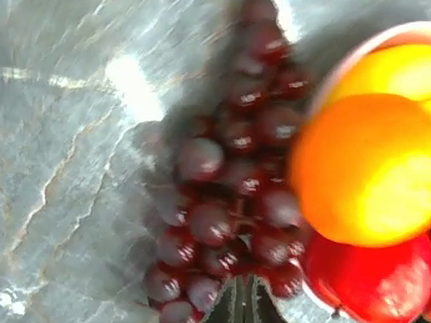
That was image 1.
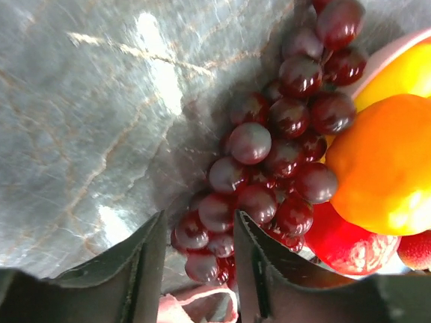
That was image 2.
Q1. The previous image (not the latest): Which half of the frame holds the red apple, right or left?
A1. Right.

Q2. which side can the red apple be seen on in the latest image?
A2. Right.

